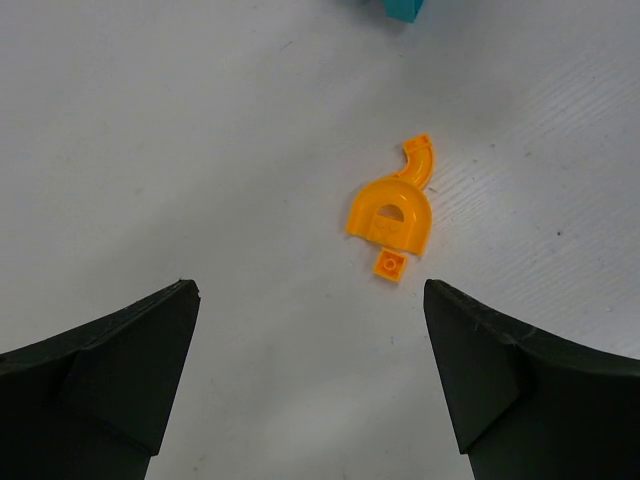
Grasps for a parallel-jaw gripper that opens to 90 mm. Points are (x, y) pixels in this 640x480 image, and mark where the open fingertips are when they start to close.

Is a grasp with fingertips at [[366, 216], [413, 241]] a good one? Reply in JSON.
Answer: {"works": false, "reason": "too_narrow"}

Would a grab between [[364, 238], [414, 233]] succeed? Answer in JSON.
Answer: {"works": false, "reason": "too_narrow"}

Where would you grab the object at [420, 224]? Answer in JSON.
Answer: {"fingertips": [[318, 245], [464, 204]]}

